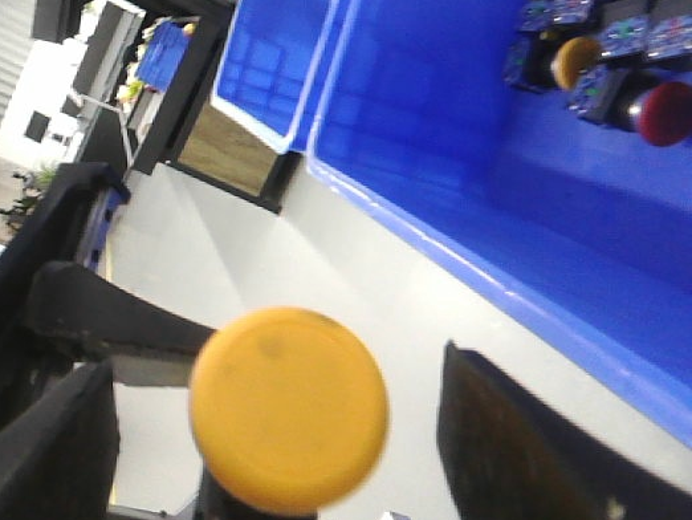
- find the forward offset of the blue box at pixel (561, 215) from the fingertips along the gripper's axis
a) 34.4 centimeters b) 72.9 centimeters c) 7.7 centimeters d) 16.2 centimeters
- a) 34.4 centimeters
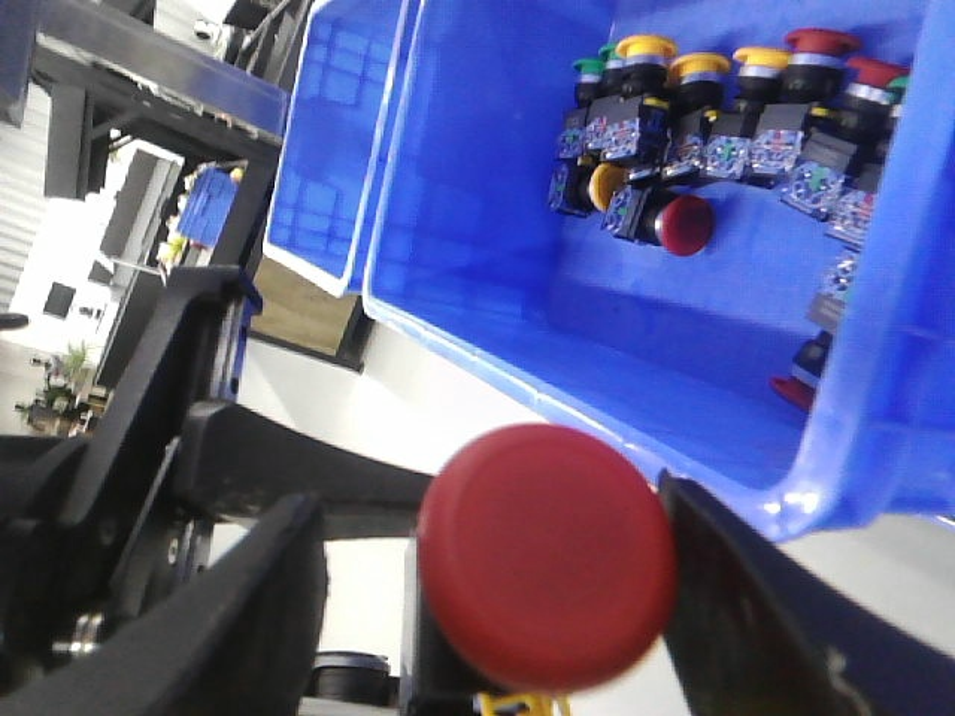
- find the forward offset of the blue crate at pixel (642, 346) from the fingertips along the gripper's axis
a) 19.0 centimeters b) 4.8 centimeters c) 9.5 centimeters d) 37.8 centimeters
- d) 37.8 centimeters
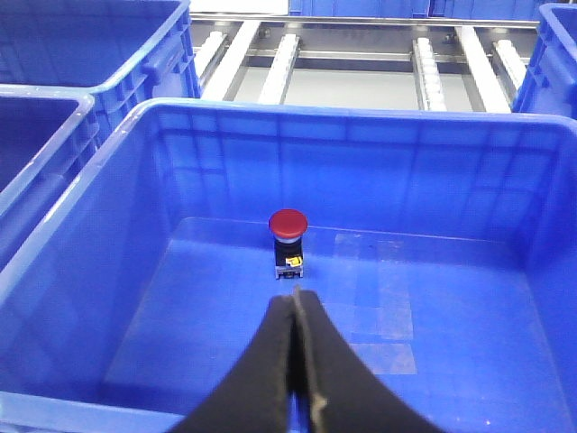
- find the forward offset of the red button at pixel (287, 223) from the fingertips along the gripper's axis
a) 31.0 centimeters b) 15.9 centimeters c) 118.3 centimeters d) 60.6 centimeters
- a) 31.0 centimeters
